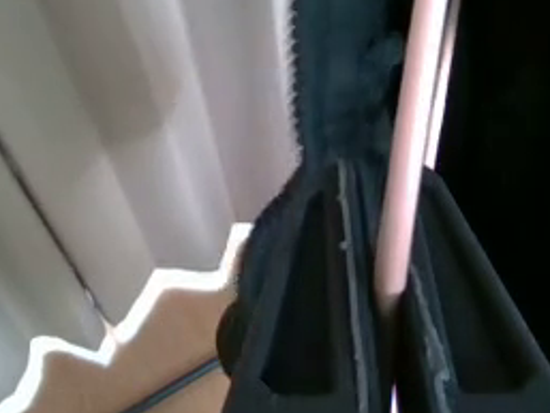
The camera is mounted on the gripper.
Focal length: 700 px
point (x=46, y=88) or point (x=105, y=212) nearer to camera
point (x=46, y=88)
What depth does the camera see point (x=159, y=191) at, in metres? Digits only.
1.208
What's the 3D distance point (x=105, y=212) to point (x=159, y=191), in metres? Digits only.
0.097
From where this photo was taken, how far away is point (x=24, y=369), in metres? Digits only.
1.323
